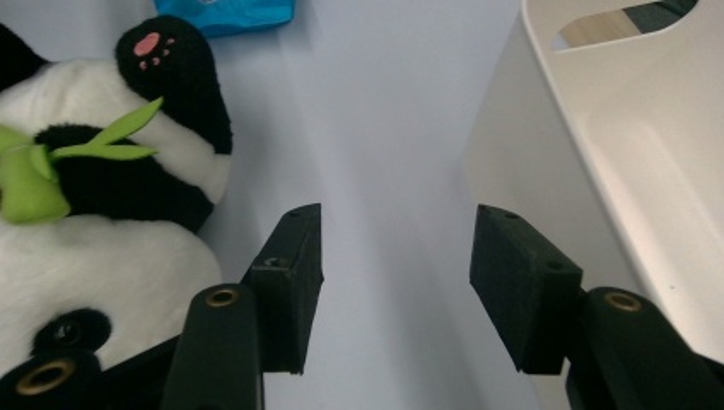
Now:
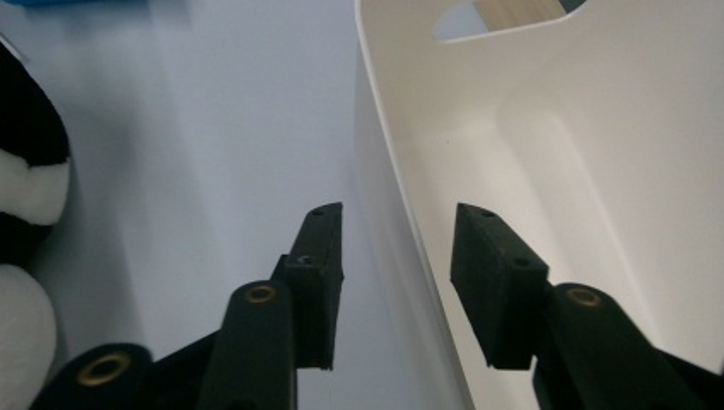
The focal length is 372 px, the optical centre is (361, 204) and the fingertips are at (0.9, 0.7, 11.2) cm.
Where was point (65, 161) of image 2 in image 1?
[231, 154]
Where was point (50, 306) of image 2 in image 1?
[218, 265]
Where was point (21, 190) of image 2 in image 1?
[209, 171]
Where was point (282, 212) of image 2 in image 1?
[392, 209]
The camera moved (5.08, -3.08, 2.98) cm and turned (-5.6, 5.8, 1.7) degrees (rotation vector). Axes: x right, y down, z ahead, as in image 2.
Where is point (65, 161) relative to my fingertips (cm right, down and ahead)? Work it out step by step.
Match in image 1: (231, 154)
Lens distortion: small
Corrected for the turn = (231, 154) rotated by (5.6, -5.8, -1.7) degrees = (182, 118)
Disparity in x = 182 − 65 = 117 px
Pixels from centre = 182 − 361 = -179 px
Depth = (focal length × move right − pixels from centre × move ahead) / disparity = (372 × 5.08 − (-179) × 2.98) / 117 = (1889.76 − (-533.42)) / 117 = 2423.18 / 117 = 20.7 cm
Right of the camera = (x − centre x) × depth / focal length = (65 − 361) × 20.7 / 372 = -16.5 cm
Down from the camera = (y − centre y) × depth / focal length = (161 − 204) × 20.7 / 372 = -2.4 cm
Offset = (right, down, depth) − fingertips = (-16.5, -2.4, 20.7) − (0.9, 0.7, 11.2) = (-17.4, -3.1, 9.5) cm
Between the fingers? no
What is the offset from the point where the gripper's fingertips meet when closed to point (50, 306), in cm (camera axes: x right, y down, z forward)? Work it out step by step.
Match in image 1: (218, 265)
Lens distortion: small
Corrected for the turn = (218, 265) rotated by (5.6, -5.8, -1.7) degrees = (176, 235)
Disparity in x = 176 − 50 = 126 px
Pixels from centre = 176 − 361 = -185 px
Depth = (focal length × move right − pixels from centre × move ahead) / disparity = (372 × 5.08 − (-185) × 2.98) / 126 = (1889.76 − (-551.3)) / 126 = 2441.06 / 126 = 19.4 cm
Right of the camera ≈ -16.4 cm
Down from the camera ≈ 5.4 cm
Offset = (right, down, depth) − fingertips = (-16.4, 5.4, 19.4) − (0.9, 0.7, 11.2) = (-17.3, 4.7, 8.2) cm
Between the fingers? no
